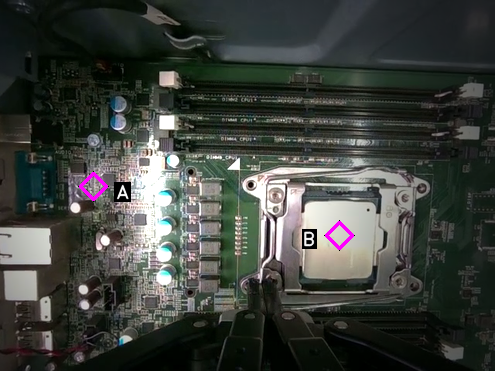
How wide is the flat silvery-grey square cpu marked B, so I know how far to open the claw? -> roughly 1.6 inches
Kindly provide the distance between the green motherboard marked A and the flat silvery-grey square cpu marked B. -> roughly 5.3 inches
